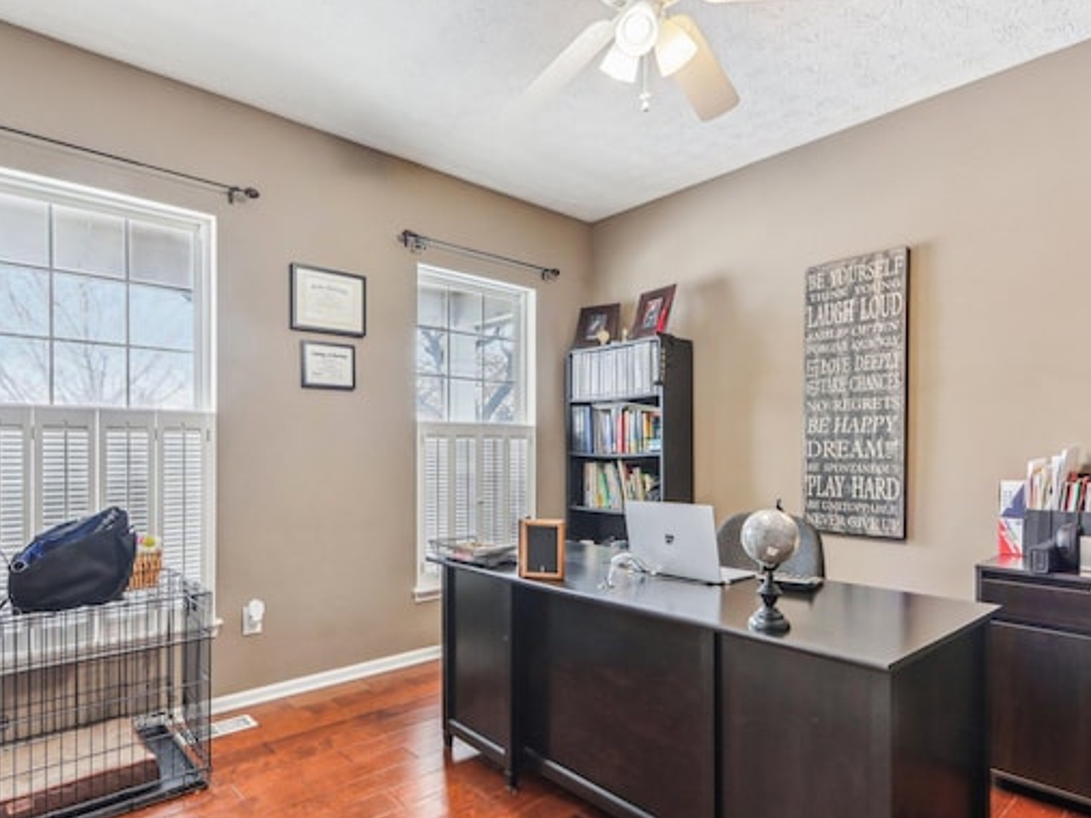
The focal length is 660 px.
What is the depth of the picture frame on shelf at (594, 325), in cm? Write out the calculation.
Edges: (576, 325), (621, 325)
True span ≈ 29.1 cm
Span in the image = 621 - 576 = 45 px
Depth = focal length * true span / span in the image = 660 * 29.1 / 45 = 426.8 cm
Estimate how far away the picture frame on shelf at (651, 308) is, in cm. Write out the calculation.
Edges: (675, 285), (632, 338)
True span ≈ 40.7 cm
Span in the image = sqrt((675 - 632)^2 + (338 - 285)^2) = 68 px
Depth = focal length * true span / span in the image = 660 * 40.7 / 68 = 395.0 cm
